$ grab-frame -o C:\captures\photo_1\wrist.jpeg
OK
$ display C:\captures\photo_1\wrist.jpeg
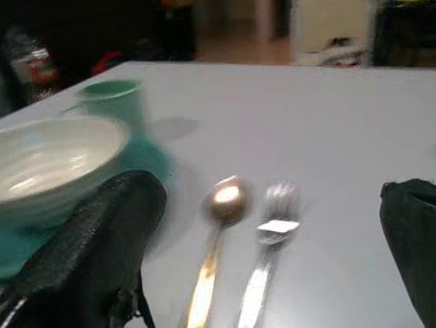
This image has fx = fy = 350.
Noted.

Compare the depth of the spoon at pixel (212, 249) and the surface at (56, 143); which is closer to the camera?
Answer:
Looks like the spoon at pixel (212, 249).
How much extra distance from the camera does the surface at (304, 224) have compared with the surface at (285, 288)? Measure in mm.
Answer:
Approximately 59 mm.
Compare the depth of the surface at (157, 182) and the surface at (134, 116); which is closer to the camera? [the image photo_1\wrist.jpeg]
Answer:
The nearer one is the surface at (157, 182).
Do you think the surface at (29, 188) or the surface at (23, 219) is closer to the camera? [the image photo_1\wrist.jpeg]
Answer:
The surface at (23, 219) is the nearer one.
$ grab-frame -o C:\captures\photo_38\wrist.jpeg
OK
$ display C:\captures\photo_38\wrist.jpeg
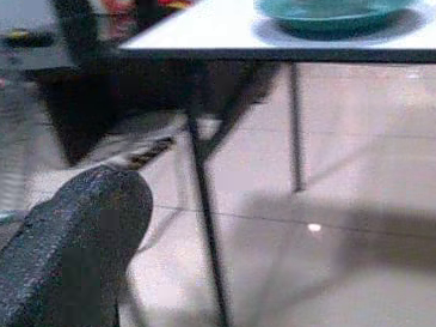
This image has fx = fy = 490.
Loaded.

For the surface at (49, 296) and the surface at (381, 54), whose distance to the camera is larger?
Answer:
My answer is the surface at (381, 54).
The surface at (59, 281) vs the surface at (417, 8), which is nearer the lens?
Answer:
It's the surface at (59, 281).
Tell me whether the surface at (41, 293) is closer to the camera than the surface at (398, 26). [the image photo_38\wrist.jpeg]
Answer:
yep
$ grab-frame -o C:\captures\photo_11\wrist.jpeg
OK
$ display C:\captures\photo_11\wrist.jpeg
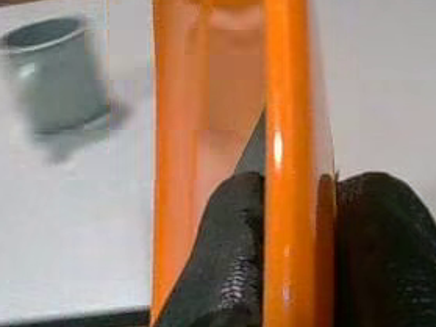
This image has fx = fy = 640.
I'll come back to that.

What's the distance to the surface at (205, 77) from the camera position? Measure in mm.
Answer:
Around 190 mm.
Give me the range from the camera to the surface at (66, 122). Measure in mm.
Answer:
About 539 mm.
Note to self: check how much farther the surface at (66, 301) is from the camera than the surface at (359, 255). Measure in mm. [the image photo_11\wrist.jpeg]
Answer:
Around 284 mm, I think.
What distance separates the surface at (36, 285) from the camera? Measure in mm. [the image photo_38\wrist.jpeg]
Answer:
It's about 65 mm away.
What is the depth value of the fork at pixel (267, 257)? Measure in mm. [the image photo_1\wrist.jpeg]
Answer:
It's about 288 mm away.
